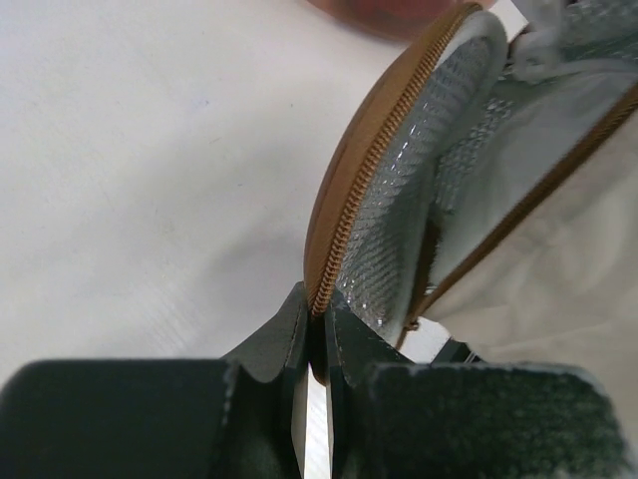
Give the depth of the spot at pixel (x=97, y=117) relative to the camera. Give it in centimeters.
I'd say 29.2 cm.
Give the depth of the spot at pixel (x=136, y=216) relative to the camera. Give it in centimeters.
I'd say 28.3 cm.
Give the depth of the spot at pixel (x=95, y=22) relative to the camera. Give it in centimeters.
I'd say 31.3 cm.
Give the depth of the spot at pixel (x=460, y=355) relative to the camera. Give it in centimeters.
I'd say 33.7 cm.
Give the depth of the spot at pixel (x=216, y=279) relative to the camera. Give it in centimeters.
I'd say 29.2 cm.
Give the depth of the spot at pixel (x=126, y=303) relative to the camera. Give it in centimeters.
I'd say 26.4 cm.
